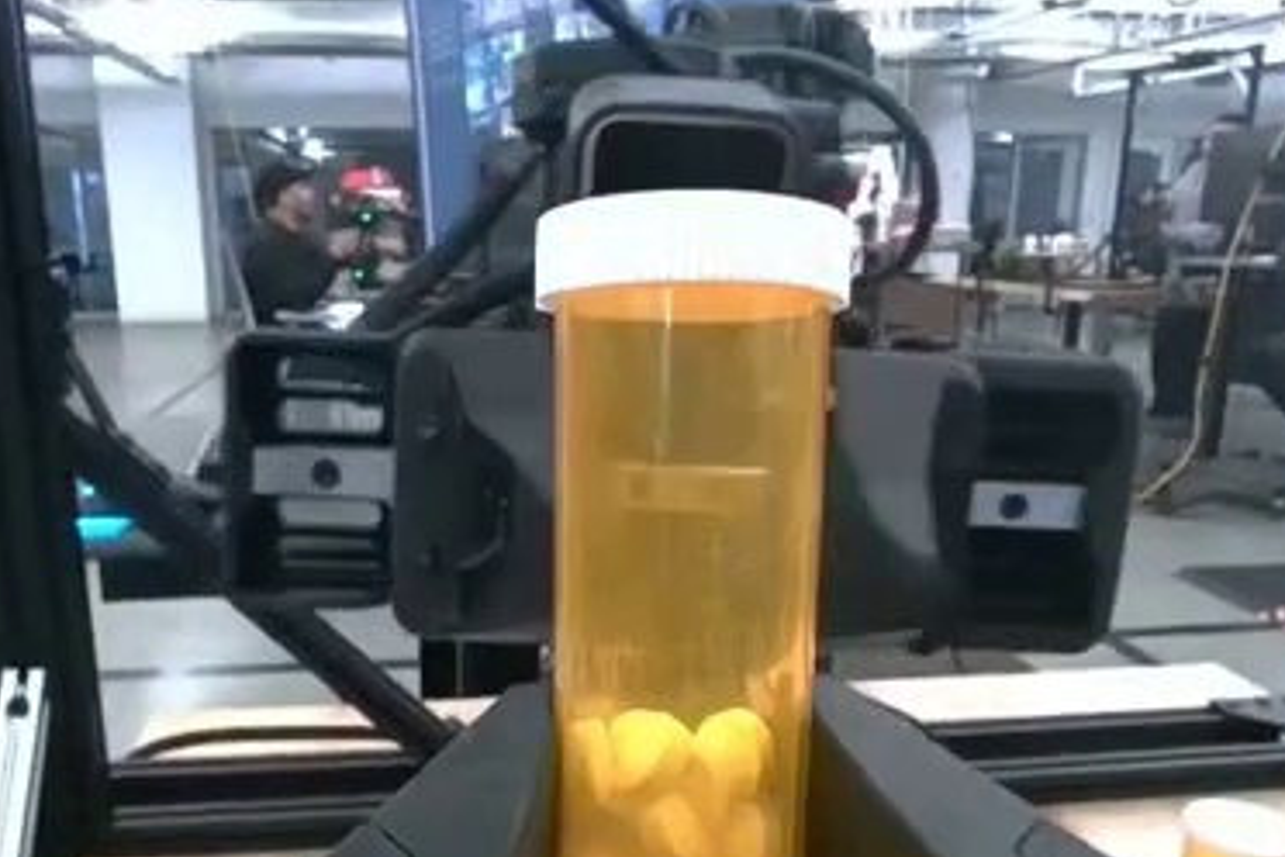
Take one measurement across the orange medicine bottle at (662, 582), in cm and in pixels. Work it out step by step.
Real span ≈ 2.1 cm
Endpoints: (557, 582), (816, 582)
Apparent span = 816 − 557 = 259 px
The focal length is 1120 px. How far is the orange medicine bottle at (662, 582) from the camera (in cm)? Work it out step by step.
Distance from the camera = focal length × real span / apparent span = 1120 × 2.1 / 259 = 9.1 cm
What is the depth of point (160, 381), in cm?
390.6
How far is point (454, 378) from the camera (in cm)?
20.1
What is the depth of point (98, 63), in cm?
424.2
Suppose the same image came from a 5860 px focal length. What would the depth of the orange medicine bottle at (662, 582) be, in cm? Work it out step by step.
Distance from the camera = focal length × real span / apparent span = 5860 × 2.1 / 259 = 47.5 cm
